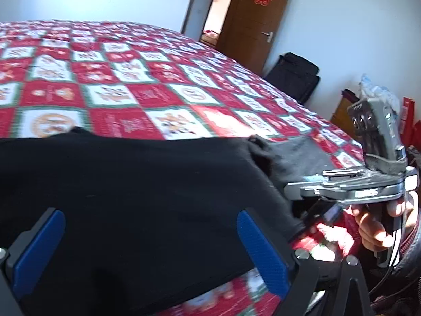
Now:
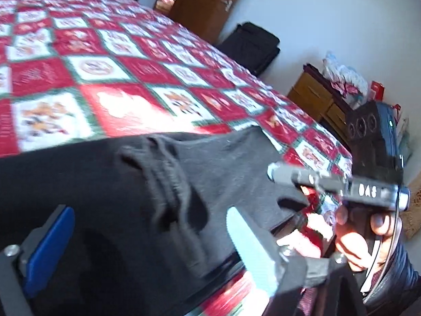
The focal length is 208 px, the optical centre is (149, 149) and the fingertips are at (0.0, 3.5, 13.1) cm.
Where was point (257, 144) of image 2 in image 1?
[311, 147]
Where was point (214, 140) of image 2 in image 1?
[285, 144]
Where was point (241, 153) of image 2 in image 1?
[301, 152]
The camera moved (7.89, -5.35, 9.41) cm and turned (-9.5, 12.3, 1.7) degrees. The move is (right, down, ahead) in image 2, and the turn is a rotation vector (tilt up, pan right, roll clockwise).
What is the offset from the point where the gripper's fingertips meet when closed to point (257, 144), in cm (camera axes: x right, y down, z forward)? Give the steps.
Match in image 1: (311, 147)
Lens distortion: noticeable, but triangulation still works here
Without the rotation = (311, 147) rotated by (9.5, -12.3, -1.7) degrees = (250, 111)
Shift in y = 111 - 144 = -33 px
Pixels from centre = 111 - 149 = -38 px
Depth = (focal length × move down - pixels from centre × move ahead) / shift = (208 × (-5.35) - (-38) × 9.41) / (-33) = (-1112.8 - (-357.58)) / (-33) = -755.22 / (-33) = 22.9 cm
Right of the camera ≈ 13.2 cm
Down from the camera ≈ -0.6 cm
Offset = (right, down, depth) - fingertips = (13.2, -0.6, 22.9) - (0.0, 3.5, 13.1) = (13.2, -4.1, 9.8) cm
If I closed now, would that point be between the fingertips? no
